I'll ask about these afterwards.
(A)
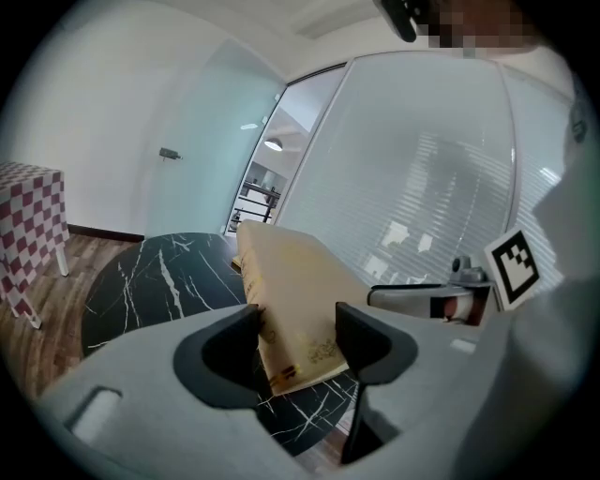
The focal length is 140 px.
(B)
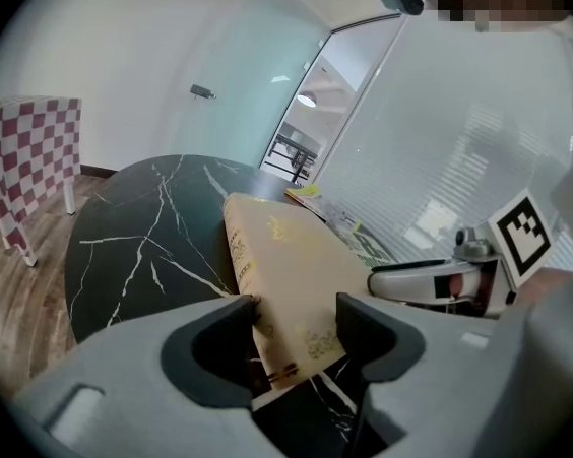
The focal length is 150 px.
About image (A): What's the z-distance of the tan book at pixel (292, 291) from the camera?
Roughly 108 millimeters from the viewpoint.
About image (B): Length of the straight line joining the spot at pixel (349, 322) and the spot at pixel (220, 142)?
I'd say 1572 millimeters.
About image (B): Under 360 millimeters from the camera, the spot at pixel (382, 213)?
no
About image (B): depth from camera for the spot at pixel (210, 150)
1236 millimeters from the camera.
